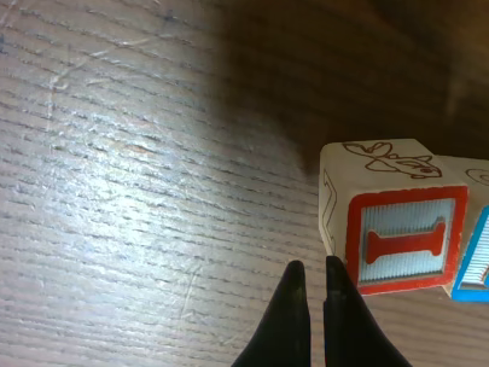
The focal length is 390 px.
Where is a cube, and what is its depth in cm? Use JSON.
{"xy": [393, 197], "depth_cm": 9.1}
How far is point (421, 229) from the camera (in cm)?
9.5
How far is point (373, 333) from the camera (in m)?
0.061
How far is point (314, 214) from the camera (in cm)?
12.3
